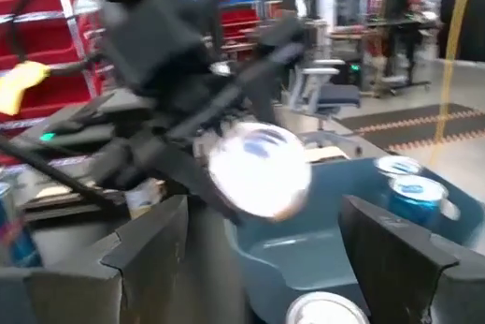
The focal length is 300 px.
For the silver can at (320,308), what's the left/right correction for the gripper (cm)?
Right by 5.3 centimeters
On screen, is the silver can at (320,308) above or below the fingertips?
Below
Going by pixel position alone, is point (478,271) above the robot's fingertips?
No
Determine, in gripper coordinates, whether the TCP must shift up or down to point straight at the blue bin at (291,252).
Down
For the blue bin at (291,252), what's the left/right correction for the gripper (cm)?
Right by 7.5 centimeters
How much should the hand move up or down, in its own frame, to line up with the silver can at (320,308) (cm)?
Down by 12.7 centimeters
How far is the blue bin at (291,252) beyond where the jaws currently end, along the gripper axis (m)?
0.280 meters
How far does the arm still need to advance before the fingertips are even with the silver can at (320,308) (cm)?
7.3 centimeters
